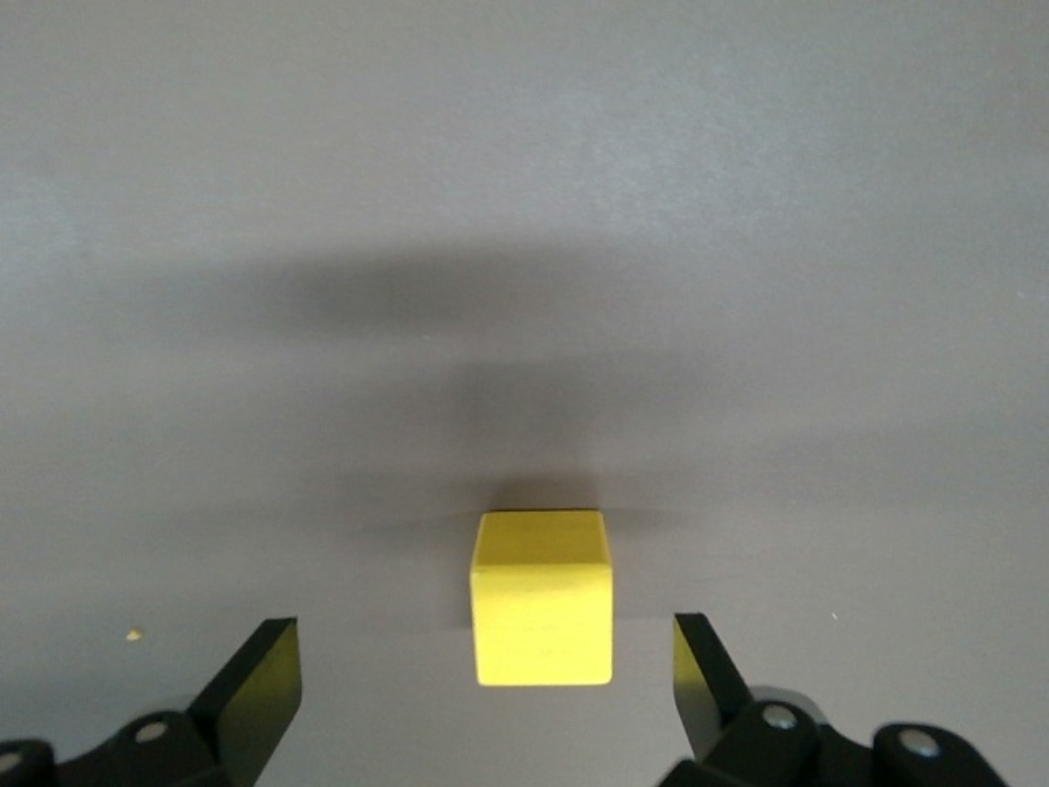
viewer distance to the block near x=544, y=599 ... 22.5 cm.
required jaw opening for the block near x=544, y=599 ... 5.1 cm.
